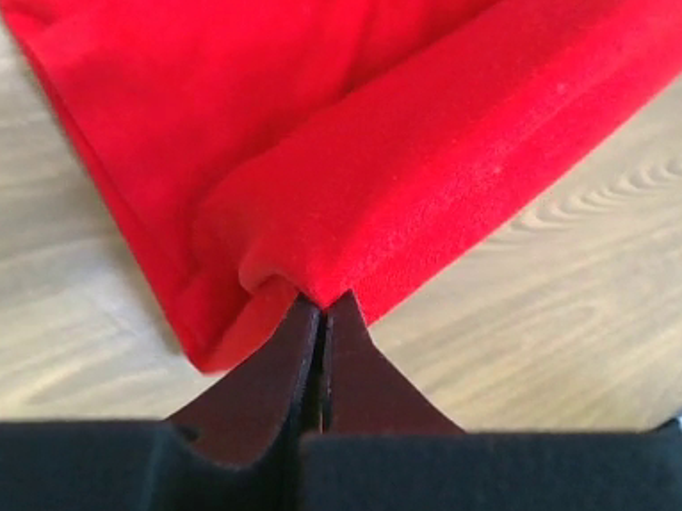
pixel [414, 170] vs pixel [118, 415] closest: pixel [414, 170]
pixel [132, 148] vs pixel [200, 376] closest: pixel [132, 148]
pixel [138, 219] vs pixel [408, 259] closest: pixel [408, 259]
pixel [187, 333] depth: 0.29 meters
